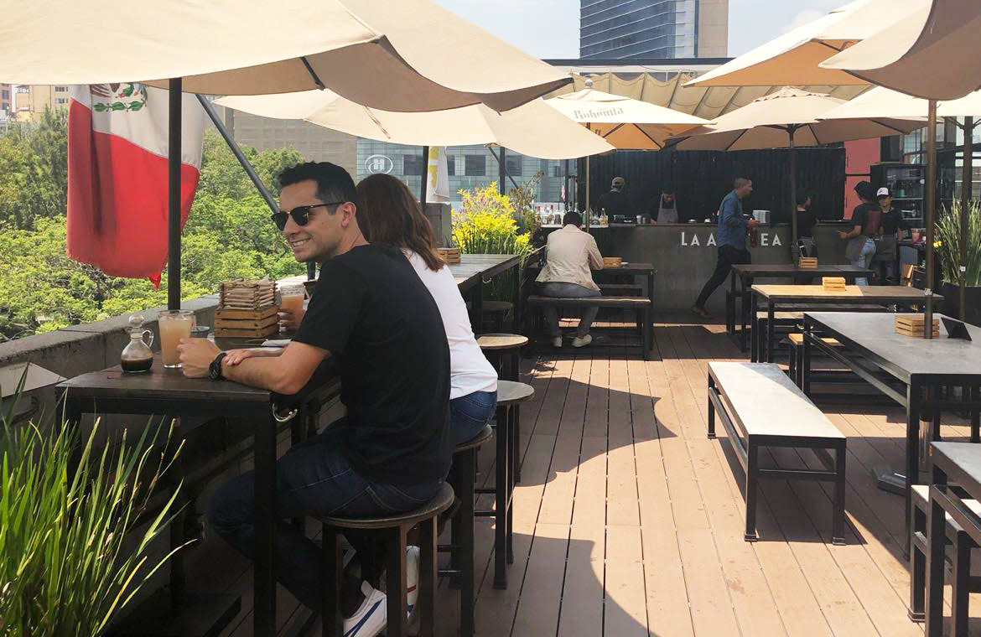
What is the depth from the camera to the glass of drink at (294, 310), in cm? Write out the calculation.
Edges: (292, 284), (292, 330)
Real span across the view ~ 16.2 cm
Span in pixels = 330 - 284 = 46 px
Focal length ~ 980 px
Distance = focal length * real span / span in pixels = 980 * 16.2 / 46 = 345.1 cm
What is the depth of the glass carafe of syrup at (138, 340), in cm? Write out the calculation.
Edges: (137, 314), (137, 373)
Real span across the view ~ 15.9 cm
Span in pixels = 373 - 314 = 59 px
Distance = focal length * real span / span in pixels = 980 * 15.9 / 59 = 264.1 cm
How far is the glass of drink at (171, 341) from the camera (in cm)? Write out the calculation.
Edges: (176, 311), (176, 368)
Real span across the view ~ 16.0 cm
Span in pixels = 368 - 311 = 57 px
Distance = focal length * real span / span in pixels = 980 * 16.0 / 57 = 275.1 cm
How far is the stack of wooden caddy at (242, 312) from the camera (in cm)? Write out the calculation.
Edges: (215, 309), (278, 309)
Real span across the view ~ 21.1 cm
Span in pixels = 278 - 215 = 63 px
Distance = focal length * real span / span in pixels = 980 * 21.1 / 63 = 328.2 cm
